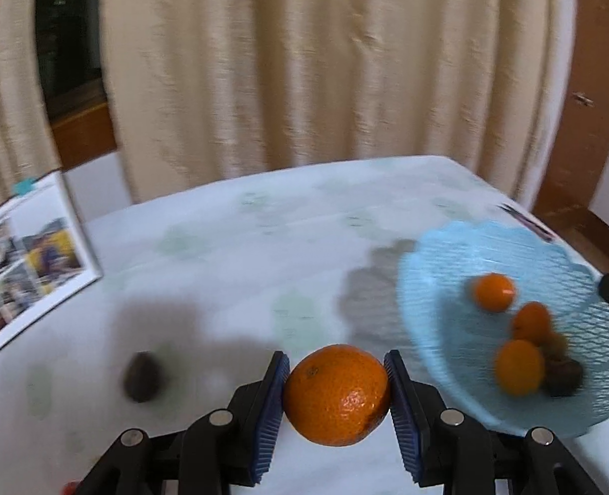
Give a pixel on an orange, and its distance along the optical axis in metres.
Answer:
[337, 394], 0.087 metres

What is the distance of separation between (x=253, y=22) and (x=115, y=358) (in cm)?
62.6

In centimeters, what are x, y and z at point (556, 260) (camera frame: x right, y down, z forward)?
(24.8, 0.6, 22.9)

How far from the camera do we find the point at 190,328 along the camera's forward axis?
25.1 centimetres

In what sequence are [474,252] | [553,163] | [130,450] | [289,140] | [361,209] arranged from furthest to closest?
[553,163], [289,140], [361,209], [474,252], [130,450]

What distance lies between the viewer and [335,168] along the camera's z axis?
0.457m

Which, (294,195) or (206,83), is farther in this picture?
(206,83)

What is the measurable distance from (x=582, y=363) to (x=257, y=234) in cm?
36.0

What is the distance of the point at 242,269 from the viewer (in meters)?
0.308

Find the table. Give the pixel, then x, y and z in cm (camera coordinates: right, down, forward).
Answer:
[240,261], at (-6.8, 1.4, 31.8)

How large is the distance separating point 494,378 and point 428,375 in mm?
56

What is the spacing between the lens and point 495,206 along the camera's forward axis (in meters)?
0.398

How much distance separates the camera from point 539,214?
52.73 inches

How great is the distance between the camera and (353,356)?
0.319 feet

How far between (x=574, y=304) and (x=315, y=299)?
0.255 meters

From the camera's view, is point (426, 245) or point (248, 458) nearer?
point (248, 458)

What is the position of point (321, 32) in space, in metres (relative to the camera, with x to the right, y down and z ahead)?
(0.023, -0.469, 0.548)

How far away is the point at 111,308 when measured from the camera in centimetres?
27.4

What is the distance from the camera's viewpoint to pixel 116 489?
4.2 cm
